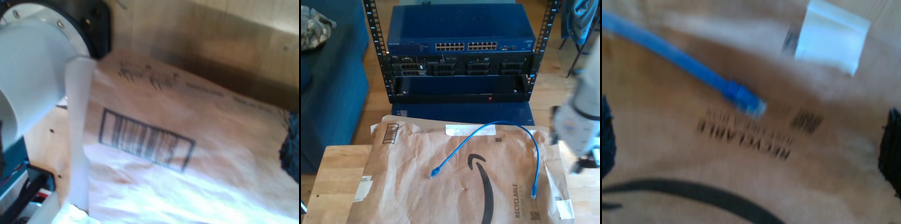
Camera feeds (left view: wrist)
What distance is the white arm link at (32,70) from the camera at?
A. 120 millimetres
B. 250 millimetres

B. 250 millimetres

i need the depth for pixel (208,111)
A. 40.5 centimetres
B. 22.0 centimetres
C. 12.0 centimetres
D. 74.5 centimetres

B. 22.0 centimetres

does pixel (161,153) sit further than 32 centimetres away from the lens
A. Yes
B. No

B. No

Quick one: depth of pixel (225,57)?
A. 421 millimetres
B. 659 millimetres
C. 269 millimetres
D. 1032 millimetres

C. 269 millimetres

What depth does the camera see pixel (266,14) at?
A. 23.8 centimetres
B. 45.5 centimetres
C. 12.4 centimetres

A. 23.8 centimetres

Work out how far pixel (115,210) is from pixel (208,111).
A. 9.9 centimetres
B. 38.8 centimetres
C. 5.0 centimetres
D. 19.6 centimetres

D. 19.6 centimetres

